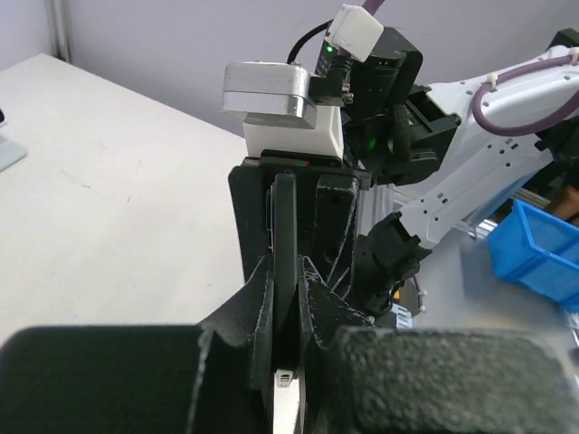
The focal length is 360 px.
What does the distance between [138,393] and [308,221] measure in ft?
0.641

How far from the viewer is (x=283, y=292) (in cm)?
11.2

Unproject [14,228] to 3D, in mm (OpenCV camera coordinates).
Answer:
(-377, 8, 476)

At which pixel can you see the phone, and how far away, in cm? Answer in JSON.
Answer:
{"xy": [285, 226], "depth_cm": 12.1}

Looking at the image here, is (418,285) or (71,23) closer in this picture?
(418,285)

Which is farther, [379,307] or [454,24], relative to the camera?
[454,24]

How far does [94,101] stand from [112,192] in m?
0.251

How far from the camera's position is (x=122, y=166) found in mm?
613

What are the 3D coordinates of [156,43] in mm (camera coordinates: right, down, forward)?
(-280, -371, 729)

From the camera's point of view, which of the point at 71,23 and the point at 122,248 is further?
the point at 71,23

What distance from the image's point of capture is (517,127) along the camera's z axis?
0.357 m

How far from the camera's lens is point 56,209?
1.691ft

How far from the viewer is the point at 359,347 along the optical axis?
0.108 ft

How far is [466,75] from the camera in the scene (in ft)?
2.199

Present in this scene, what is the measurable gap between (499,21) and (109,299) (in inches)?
29.86

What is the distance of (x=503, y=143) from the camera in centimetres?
43.3

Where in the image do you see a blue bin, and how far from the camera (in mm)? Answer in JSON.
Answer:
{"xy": [543, 254], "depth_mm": 677}

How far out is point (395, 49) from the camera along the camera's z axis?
236mm

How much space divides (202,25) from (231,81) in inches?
24.76
